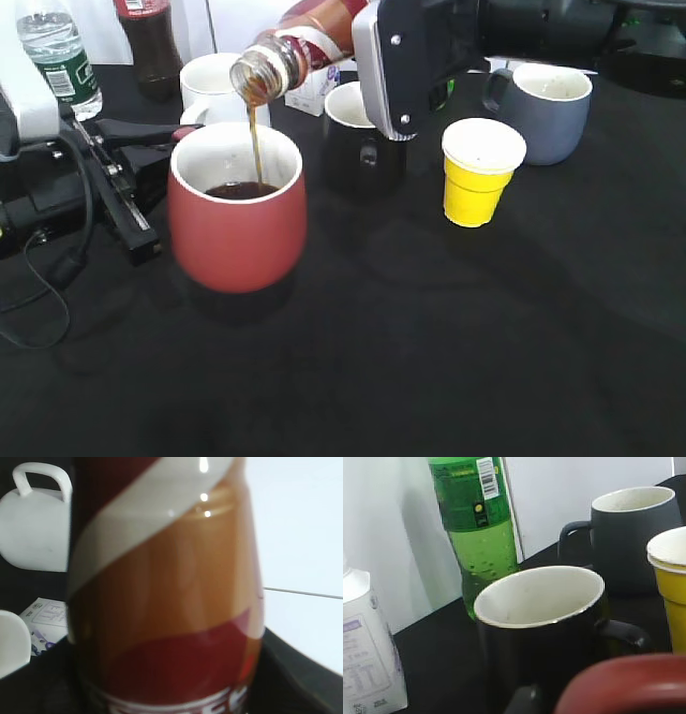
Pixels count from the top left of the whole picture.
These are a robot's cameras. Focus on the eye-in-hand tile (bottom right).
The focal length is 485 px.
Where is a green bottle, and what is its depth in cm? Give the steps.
Pixel: (469, 489)
Opposite edges: (437, 498), (504, 483)
Apparent span = sqrt((504 - 437)^2 + (498 - 483)^2) = 69 px
Actual span ≈ 5.8 cm
Depth = focal length * actual span / apparent span = 485 * 5.8 / 69 = 40.8 cm
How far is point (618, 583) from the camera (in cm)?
45.4
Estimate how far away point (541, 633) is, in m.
0.26
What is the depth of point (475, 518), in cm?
40.8
